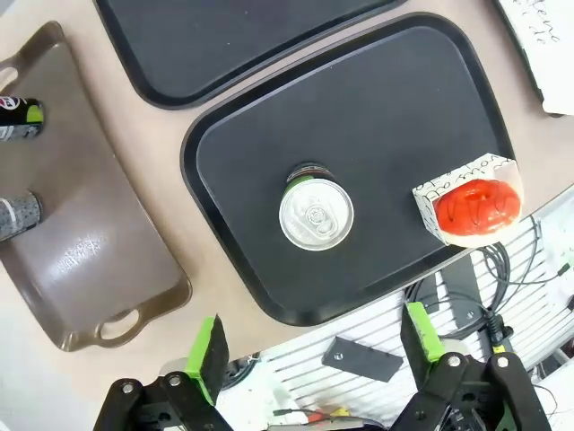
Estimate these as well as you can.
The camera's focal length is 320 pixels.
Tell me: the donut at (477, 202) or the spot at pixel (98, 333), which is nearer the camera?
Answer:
the donut at (477, 202)
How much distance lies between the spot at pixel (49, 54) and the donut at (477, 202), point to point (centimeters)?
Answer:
51 cm
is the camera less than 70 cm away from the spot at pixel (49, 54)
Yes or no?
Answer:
yes
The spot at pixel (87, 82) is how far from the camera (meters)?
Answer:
0.29 m
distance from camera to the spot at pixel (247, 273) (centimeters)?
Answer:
36 cm
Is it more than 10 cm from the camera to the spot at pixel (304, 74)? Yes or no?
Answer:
yes
